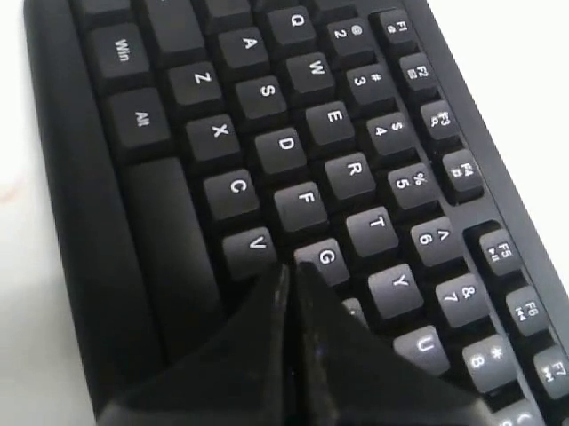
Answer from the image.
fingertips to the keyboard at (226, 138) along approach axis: 0.03 metres
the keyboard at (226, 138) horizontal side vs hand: Left
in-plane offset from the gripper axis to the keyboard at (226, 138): Left 0.02 metres and up 0.04 metres
